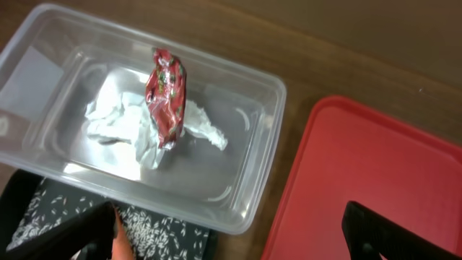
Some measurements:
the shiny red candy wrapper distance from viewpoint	31 cm.
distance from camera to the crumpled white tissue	33 cm.
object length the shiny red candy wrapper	12 cm.
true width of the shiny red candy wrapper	5 cm.
